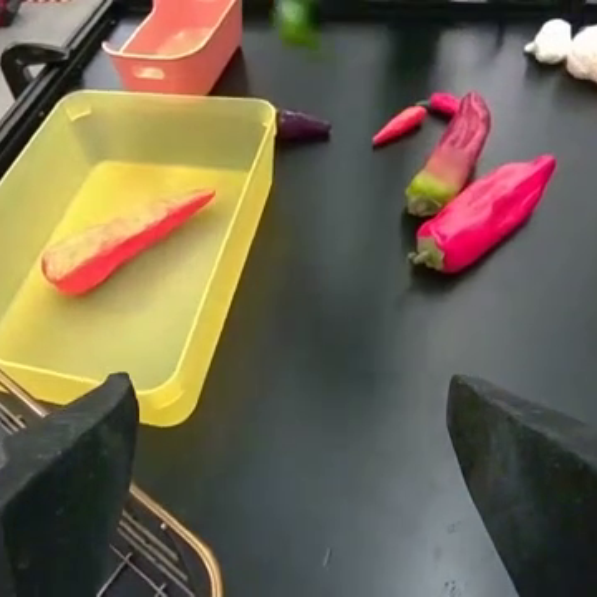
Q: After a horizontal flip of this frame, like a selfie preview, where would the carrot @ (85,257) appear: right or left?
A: right
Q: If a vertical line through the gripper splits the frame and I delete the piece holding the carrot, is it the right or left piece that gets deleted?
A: left
